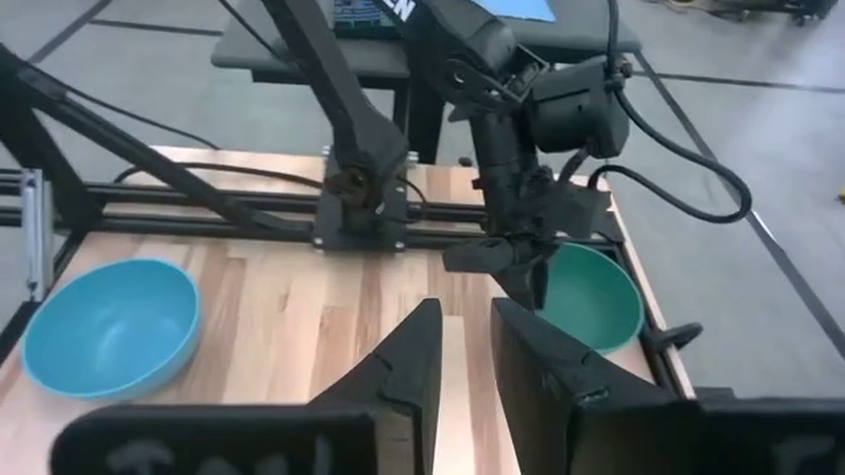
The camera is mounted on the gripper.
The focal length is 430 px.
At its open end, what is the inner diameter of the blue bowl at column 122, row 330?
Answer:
14 cm
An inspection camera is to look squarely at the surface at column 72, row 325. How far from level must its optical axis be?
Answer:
29 degrees
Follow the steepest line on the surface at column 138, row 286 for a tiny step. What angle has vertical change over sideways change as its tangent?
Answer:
56 degrees
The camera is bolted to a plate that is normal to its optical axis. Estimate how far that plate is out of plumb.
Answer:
50 degrees
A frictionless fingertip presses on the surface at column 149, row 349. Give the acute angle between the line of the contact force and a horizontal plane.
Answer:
82 degrees
